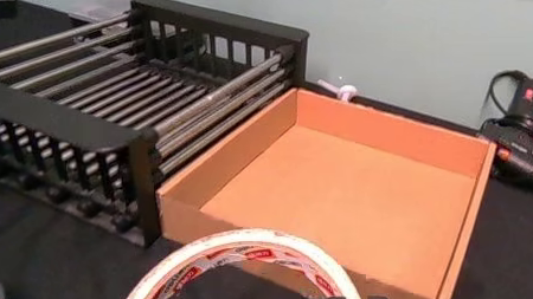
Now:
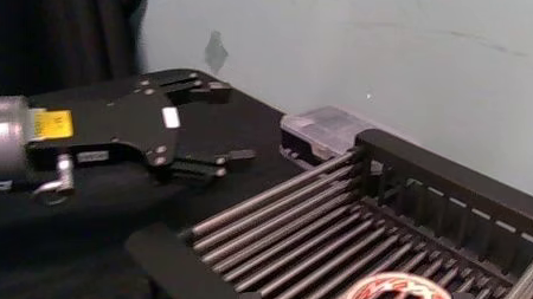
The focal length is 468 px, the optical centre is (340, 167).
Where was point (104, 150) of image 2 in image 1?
out of view
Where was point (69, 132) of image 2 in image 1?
out of view
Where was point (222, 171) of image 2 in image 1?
out of view
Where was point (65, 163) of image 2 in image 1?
out of view
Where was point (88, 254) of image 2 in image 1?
out of view
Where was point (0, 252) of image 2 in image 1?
out of view
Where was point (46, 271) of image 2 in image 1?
out of view
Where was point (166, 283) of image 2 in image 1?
out of view
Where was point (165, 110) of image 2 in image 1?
out of view
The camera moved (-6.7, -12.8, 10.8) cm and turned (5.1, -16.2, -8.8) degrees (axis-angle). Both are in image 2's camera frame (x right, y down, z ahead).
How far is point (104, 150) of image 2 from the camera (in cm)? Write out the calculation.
Same point in image 1: out of view, so can't triangulate
Depth ≈ 33.2 cm
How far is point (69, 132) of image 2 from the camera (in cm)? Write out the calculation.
Same point in image 1: out of view, so can't triangulate
Depth ≈ 32.3 cm
